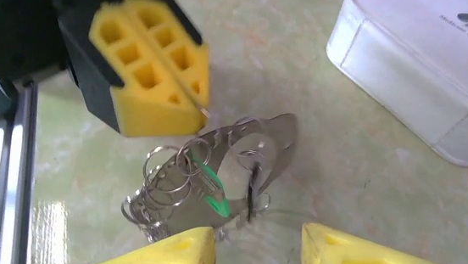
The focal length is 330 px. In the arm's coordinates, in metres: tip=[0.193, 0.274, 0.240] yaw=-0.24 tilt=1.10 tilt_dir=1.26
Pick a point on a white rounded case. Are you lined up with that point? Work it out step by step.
White rounded case: at (436, 61)
Spot straight below the gripper: below the picture
Offset right in the picture: about 0.222 m
Offset up in the picture: about 0.237 m
Picture right, in the arm's axes = (cos(yaw), sin(yaw)) = (cos(-0.24), sin(-0.24)) = (0.971, -0.238)
Picture up, in the arm's axes = (-sin(yaw), cos(yaw)) = (0.238, 0.971)
Move = offset right * picture right + offset up * picture up = 0.222 * (0.971, -0.238) + 0.237 * (0.238, 0.971) = (0.272, 0.177) m
Goal = tip + move = (0.193, 0.274) + (0.272, 0.177) = (0.465, 0.451) m
Length of the move = sqrt(0.272^2 + 0.177^2) = 0.325 m
Lined up (within 0.02 m)? 0.325 >= 0.02, so no
